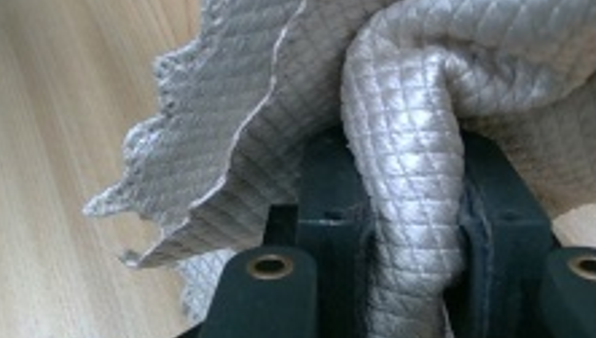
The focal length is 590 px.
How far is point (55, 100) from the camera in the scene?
22.7cm

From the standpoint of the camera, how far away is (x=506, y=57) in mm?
76

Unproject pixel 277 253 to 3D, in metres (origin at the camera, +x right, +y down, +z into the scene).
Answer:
(-0.002, 0.010, 0.074)

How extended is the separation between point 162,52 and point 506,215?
17.6cm

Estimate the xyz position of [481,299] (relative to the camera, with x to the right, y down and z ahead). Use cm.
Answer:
(2.4, 1.7, 7.4)

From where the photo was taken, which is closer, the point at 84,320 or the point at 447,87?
the point at 447,87

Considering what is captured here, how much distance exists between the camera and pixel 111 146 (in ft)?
0.69

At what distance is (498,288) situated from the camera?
7.2 centimetres

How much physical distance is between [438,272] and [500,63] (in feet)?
0.10

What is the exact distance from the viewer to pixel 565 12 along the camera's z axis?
7.4cm

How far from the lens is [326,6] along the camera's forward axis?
78 millimetres

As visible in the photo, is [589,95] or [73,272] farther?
[73,272]

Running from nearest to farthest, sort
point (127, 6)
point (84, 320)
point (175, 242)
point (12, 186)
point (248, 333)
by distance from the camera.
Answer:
point (248, 333)
point (175, 242)
point (84, 320)
point (12, 186)
point (127, 6)

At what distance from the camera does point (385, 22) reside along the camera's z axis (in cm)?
7.8

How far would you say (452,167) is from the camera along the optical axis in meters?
0.08

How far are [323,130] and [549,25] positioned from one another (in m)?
0.04

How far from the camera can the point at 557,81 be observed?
0.08m

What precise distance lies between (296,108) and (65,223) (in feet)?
0.45

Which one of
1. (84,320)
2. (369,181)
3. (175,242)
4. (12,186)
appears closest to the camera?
(369,181)

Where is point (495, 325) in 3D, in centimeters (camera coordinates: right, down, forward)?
(2.5, 2.0, 7.4)

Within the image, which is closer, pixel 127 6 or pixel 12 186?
pixel 12 186
